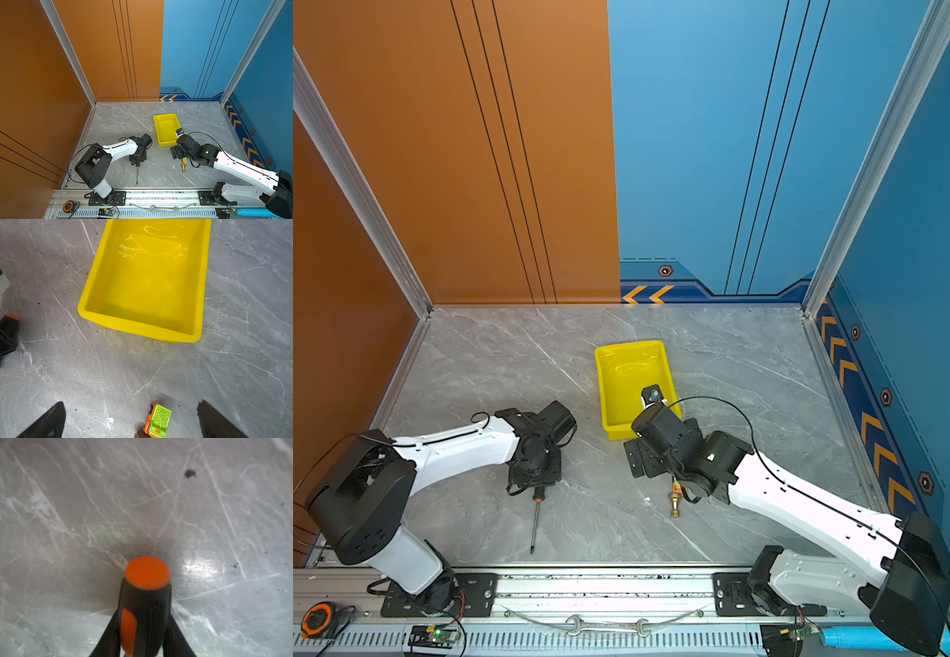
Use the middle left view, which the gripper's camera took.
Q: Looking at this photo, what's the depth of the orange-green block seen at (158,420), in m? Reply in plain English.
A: It's 0.203 m away.
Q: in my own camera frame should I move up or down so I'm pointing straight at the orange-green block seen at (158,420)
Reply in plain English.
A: Direction: down.
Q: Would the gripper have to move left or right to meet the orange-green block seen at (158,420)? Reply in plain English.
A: Hmm, right.
